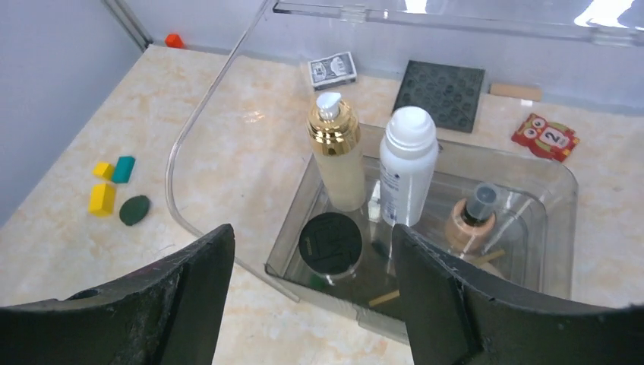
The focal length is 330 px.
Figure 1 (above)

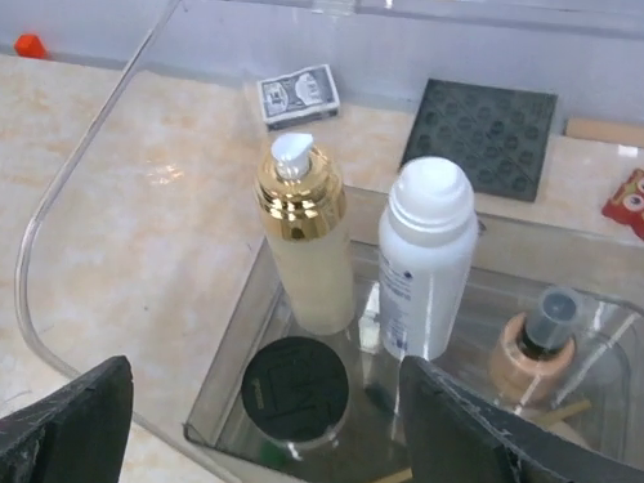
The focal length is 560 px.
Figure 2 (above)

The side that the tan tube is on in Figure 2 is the right.
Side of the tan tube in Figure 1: right.
